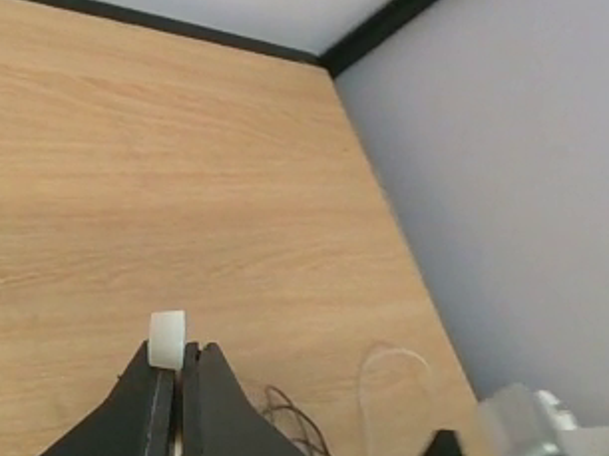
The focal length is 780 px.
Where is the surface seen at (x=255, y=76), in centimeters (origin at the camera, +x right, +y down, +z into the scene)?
(-5.3, -15.8, 83.2)

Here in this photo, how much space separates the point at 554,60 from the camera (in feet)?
2.883

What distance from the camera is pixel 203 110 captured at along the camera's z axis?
732mm

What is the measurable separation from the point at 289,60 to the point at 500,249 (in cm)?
32.0

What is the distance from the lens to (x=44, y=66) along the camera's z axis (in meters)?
0.595

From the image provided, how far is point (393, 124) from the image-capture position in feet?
3.252

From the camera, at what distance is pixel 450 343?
874 mm

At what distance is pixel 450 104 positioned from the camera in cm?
94.6

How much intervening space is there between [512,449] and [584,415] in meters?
0.593

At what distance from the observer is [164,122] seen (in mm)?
678

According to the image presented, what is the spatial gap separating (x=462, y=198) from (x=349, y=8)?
255 millimetres

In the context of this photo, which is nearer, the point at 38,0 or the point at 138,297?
the point at 138,297

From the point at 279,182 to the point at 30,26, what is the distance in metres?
0.281

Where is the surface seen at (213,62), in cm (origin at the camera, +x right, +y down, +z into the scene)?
(-9.2, -16.4, 78.3)

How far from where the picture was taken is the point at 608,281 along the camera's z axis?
85.6 centimetres

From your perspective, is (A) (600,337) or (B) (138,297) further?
(A) (600,337)

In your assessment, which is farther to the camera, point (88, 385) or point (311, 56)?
point (311, 56)
